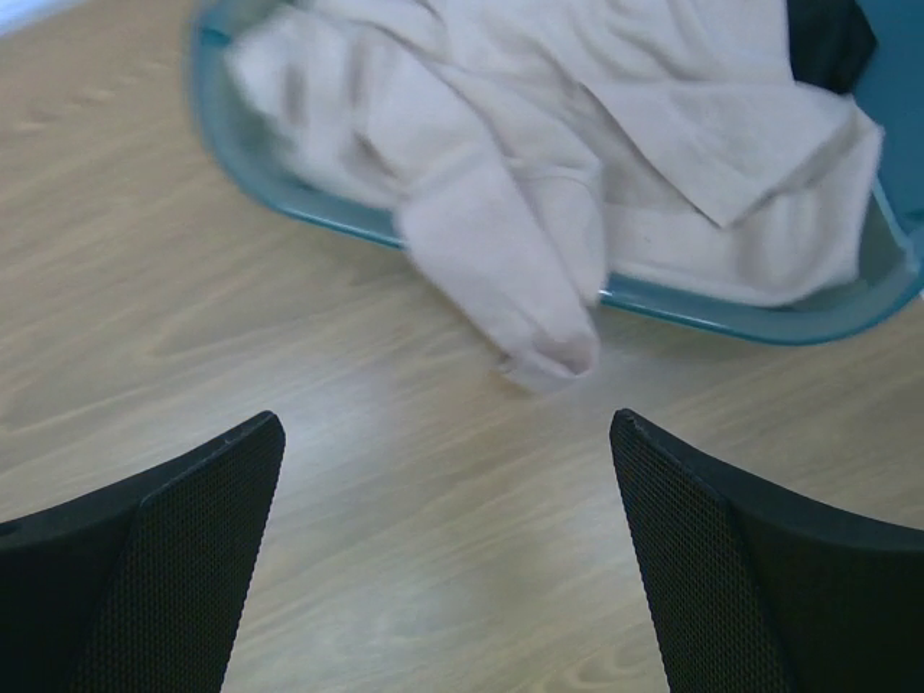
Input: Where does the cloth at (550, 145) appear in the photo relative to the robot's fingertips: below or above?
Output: above
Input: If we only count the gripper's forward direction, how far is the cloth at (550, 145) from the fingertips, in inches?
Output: 7.0 in
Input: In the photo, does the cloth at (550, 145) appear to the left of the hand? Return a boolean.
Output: false
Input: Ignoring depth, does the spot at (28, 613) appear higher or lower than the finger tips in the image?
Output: lower
